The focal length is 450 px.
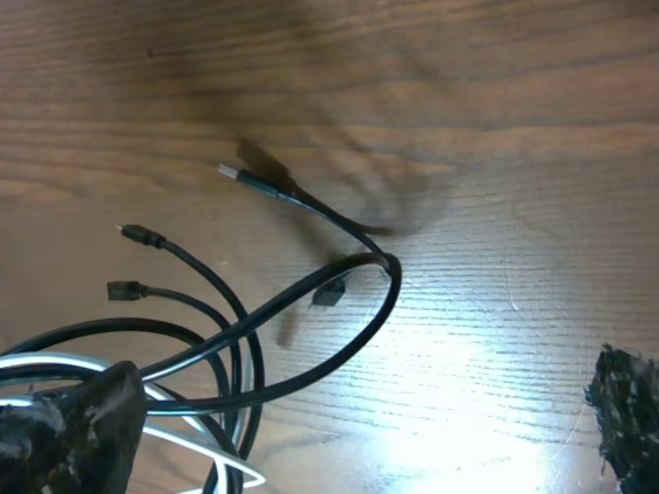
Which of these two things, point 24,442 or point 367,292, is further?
point 367,292

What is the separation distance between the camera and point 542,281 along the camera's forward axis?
0.791ft

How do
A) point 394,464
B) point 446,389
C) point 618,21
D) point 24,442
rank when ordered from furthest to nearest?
point 394,464 → point 446,389 → point 618,21 → point 24,442

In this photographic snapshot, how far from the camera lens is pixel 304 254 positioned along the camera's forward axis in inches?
11.49

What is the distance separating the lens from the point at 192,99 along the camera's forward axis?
296mm

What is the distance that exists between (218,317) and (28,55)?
0.239 m

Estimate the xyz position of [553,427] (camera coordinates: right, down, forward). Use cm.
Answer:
(13.4, 10.8, 25.7)

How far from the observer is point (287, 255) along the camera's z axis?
296mm

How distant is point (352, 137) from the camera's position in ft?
0.862

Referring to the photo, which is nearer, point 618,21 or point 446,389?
point 618,21

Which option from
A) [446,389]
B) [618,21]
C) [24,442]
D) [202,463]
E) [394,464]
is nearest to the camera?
[24,442]

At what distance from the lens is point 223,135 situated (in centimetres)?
29.4

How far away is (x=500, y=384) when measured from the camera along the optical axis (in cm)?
26.3

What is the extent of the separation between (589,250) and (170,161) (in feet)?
0.882

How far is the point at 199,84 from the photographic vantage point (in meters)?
0.292

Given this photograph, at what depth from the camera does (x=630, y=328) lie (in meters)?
0.229

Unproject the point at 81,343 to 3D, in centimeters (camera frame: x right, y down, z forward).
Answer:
(-21.0, 8.2, 39.1)

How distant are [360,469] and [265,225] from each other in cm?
18.5

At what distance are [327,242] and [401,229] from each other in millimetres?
49

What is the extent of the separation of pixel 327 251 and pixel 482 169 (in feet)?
0.350

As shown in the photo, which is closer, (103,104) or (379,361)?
(379,361)

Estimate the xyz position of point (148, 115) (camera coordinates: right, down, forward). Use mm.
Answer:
(-123, -90, 311)

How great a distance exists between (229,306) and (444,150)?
18.2 cm
